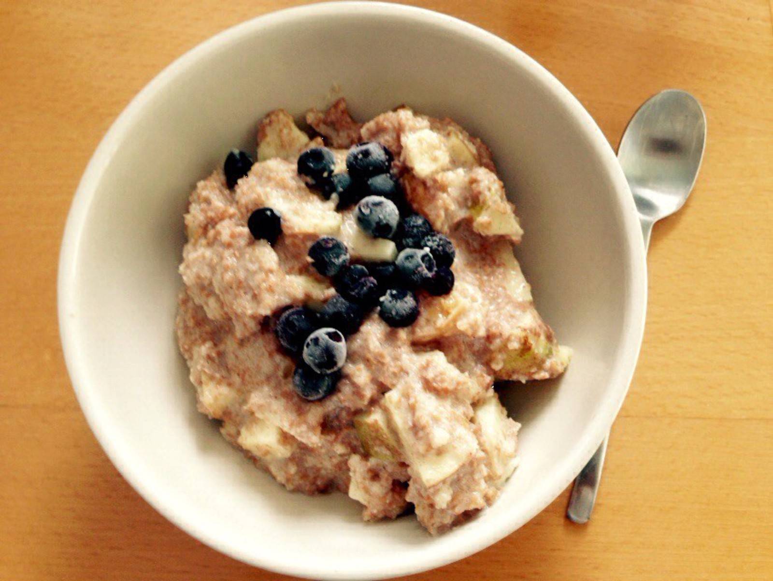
Q: Which sits further from the lens, the spoon handle seen at (597,459) or the pale fruit chunk seen at (440,437)?
A: The spoon handle, it's more distant.
Q: how long the pale fruit chunk seen at (440,437) is?
A: It's about 29 mm long.
Q: narrower than 90 mm, the cluster of blueberries?
A: Yep.
Q: Compute the depth of the cluster of blueberries in camera coordinates.
A: It's 296 mm away.
Q: I'd like the real length of the metal spoon, please.
A: That's around 156 mm.
Q: Not the length, the width: how wide is the pale fruit chunk seen at (440,437)?
A: Approximately 19 mm.
Q: how long the spoon handle seen at (597,459) in real life
A: It's 103 mm long.
